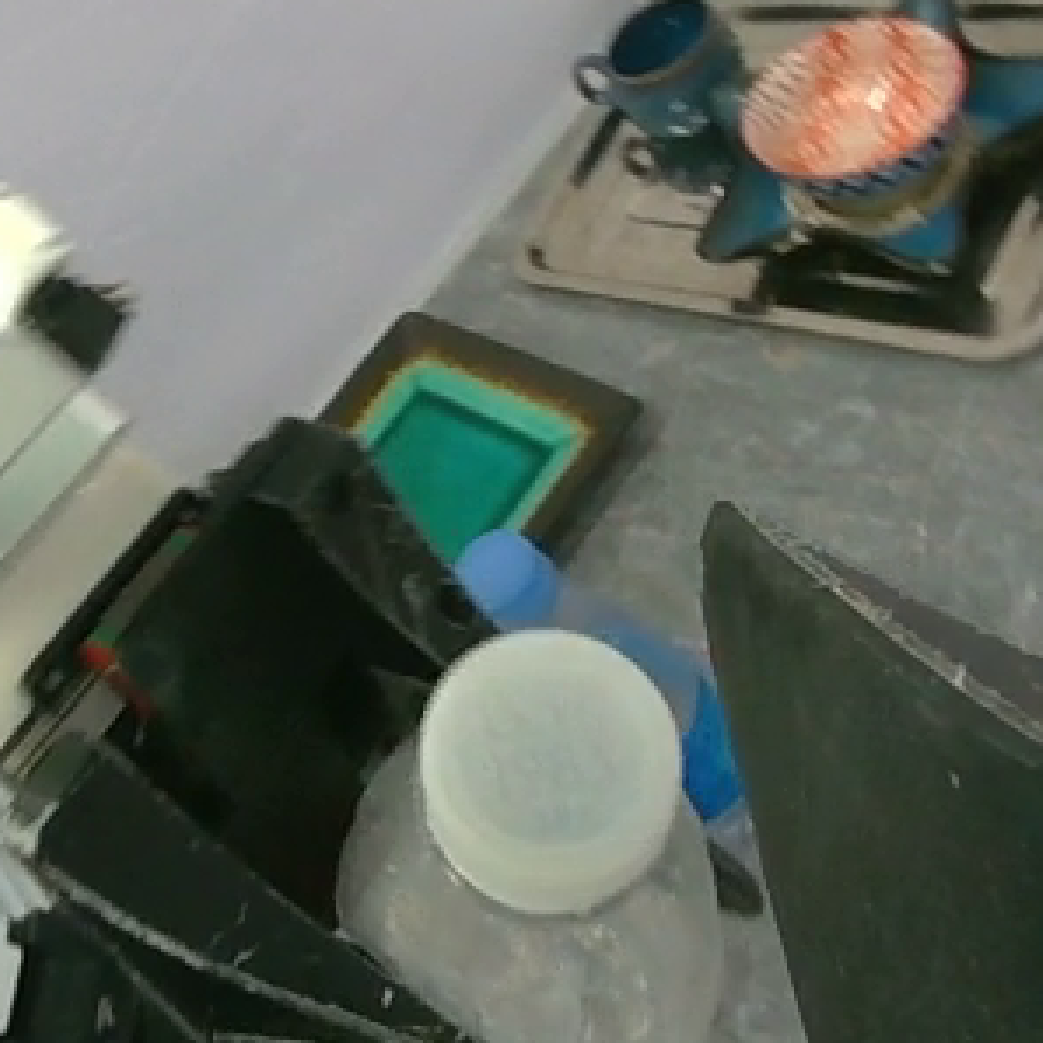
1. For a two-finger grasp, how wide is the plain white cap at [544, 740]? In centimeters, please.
3.3 cm
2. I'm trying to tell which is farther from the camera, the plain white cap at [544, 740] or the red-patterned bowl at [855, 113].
the red-patterned bowl
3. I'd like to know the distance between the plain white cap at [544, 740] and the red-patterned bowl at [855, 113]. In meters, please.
0.662 m
